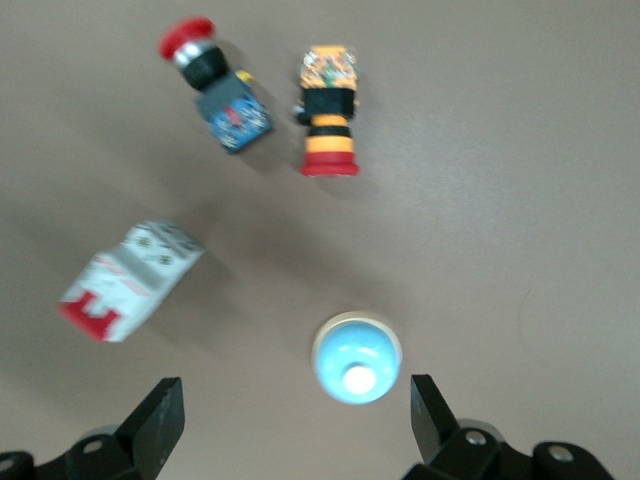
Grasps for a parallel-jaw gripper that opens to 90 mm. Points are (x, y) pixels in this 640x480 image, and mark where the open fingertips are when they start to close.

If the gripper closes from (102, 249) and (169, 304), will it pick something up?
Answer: Yes

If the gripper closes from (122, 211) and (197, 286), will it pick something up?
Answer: Yes

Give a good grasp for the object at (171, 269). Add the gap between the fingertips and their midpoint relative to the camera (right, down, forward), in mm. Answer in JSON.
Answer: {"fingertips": [[98, 246], [175, 305]], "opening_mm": 61, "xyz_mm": [-119, 22, 248]}

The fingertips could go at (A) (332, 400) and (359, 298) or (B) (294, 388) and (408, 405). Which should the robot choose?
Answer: A

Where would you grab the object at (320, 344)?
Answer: [[302, 358], [410, 348]]

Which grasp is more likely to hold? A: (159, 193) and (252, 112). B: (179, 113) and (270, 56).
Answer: B

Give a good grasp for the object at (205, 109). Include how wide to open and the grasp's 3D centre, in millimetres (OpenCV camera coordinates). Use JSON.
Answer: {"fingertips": [[190, 116], [264, 65]], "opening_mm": 60, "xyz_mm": [-63, -99, 253]}

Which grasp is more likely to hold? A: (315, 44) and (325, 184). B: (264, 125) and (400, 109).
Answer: A

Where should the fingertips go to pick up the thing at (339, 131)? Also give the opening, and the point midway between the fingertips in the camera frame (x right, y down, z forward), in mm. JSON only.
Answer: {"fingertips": [[323, 184], [332, 43]], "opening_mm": 90, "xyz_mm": [4, -82, 254]}

